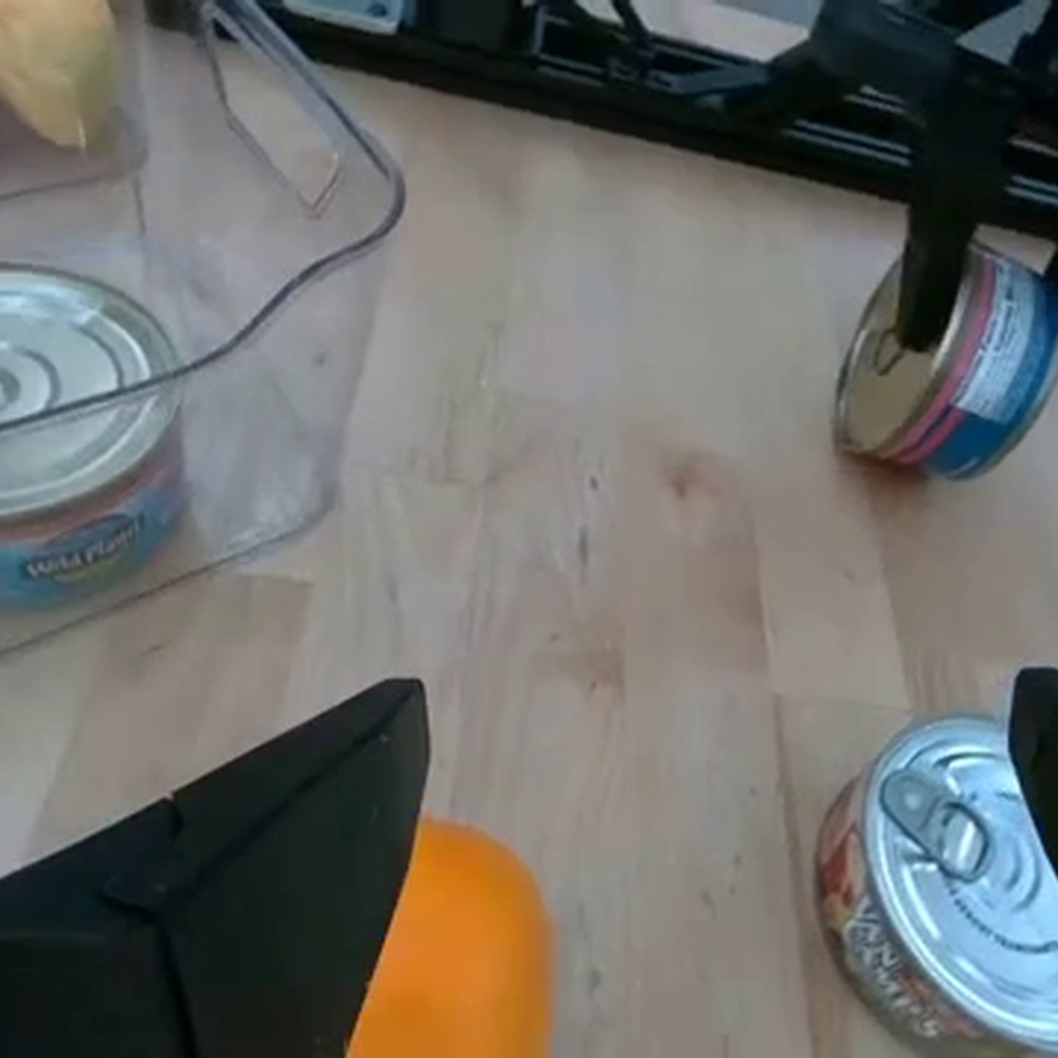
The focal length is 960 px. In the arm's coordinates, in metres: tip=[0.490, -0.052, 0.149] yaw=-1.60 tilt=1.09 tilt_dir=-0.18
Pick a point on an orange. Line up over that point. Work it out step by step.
Orange: at (465, 947)
Going straight down, the gripper lands at: (551, 961)
Gap right in the picture ≈ -0.017 m
Gap up in the picture ≈ -0.003 m
Picture right, in the arm's axes = (cos(yaw), sin(yaw)) = (cos(-1.60), sin(-1.60)) = (-0.029, -1.000)
Picture up, in the arm's axes = (-sin(yaw), cos(yaw)) = (1.000, -0.029)
Move = gap right × picture right + gap up × picture up = -0.017 × (-0.029, -1.000) + (-0.003) × (1.000, -0.029) = (-0.003, 0.017) m
New position = tip + move = (0.490, -0.052) + (-0.003, 0.017) = (0.487, -0.035) m
Distance to move = √((-0.003)² + 0.017²) = 0.017 m
Already lined up (within 0.02 m)? 0.017 < 0.02, so yes
